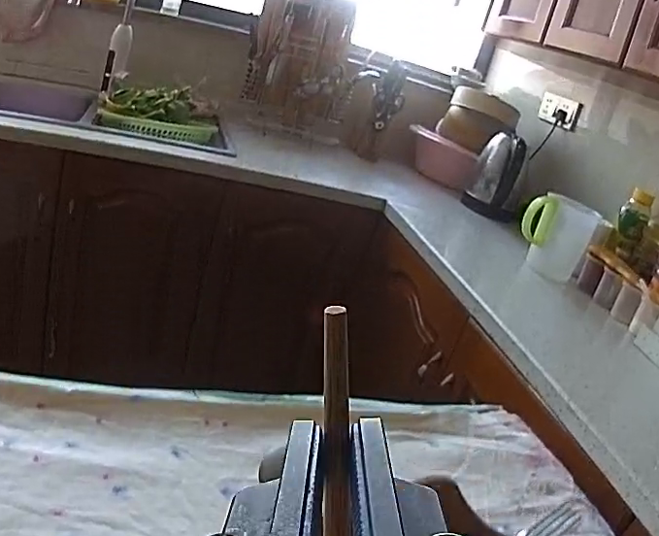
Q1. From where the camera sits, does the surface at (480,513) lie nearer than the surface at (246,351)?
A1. Yep.

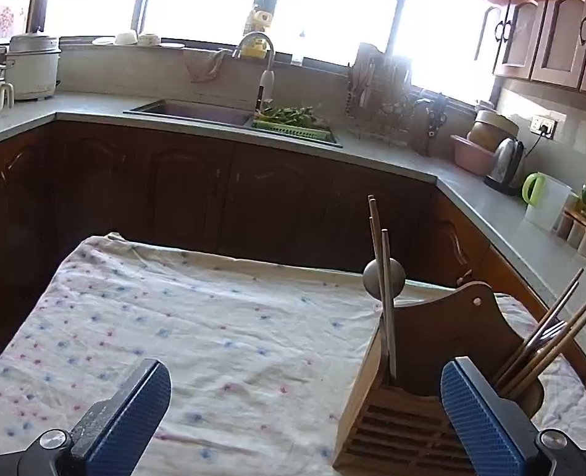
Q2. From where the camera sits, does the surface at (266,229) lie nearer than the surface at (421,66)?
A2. Yep.

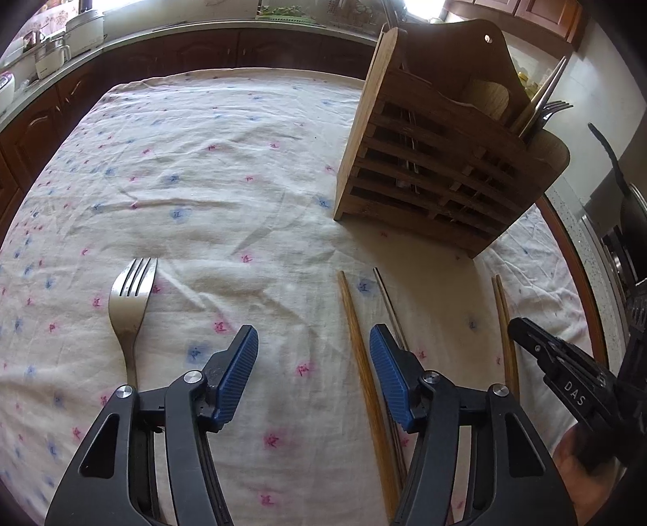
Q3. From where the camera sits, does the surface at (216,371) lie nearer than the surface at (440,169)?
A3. Yep.

